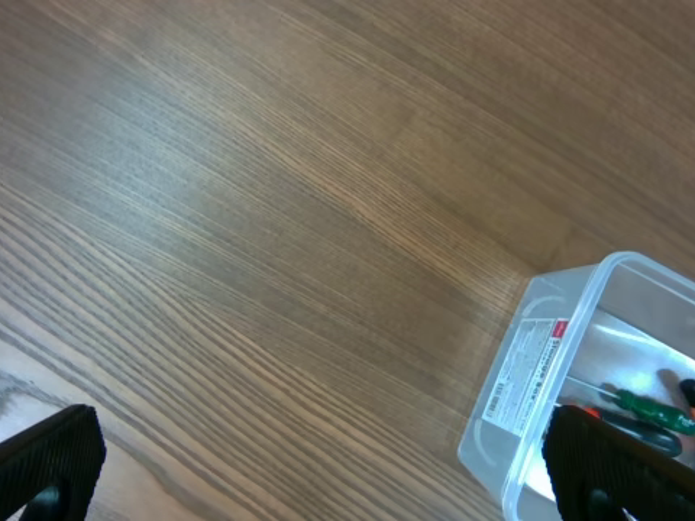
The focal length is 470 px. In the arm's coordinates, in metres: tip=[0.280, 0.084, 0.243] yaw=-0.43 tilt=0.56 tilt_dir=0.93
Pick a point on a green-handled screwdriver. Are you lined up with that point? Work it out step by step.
Green-handled screwdriver: at (656, 413)
Spot straight below the gripper: (279, 337)
Error right in the picture ≈ 0.299 m
Error up in the picture ≈ -0.059 m
Picture right, in the arm's axes = (cos(yaw), sin(yaw)) = (cos(-0.43), sin(-0.43)) = (0.909, -0.417)
Picture up, in the arm's axes = (-sin(yaw), cos(yaw)) = (0.417, 0.909)
Move = error right · picture right + error up · picture up = 0.299 · (0.909, -0.417) + (-0.059) · (0.417, 0.909) = (0.247, -0.178) m
Target = tip + move = (0.280, 0.084) + (0.247, -0.178) = (0.527, -0.094) m
Length of the move = √(0.247² + (-0.178)²) = 0.304 m
Lined up (within 0.02 m)? 0.304 ≥ 0.02, so no
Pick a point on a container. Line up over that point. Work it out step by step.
Container: at (621, 326)
Spot straight below the gripper: (279, 337)
Error right in the picture ≈ 0.280 m
Error up in the picture ≈ 0.010 m
Picture right, in the arm's axes = (cos(yaw), sin(yaw)) = (cos(-0.43), sin(-0.43)) = (0.909, -0.417)
Picture up, in the arm's axes = (-sin(yaw), cos(yaw)) = (0.417, 0.909)
Move = error right · picture right + error up · picture up = 0.280 · (0.909, -0.417) + 0.010 · (0.417, 0.909) = (0.259, -0.108) m
Target = tip + move = (0.280, 0.084) + (0.259, -0.108) = (0.539, -0.024) m
Length of the move = √(0.259² + (-0.108)²) = 0.281 m
Lined up before moving (within 0.02 m)? 0.281 ≥ 0.02, so no
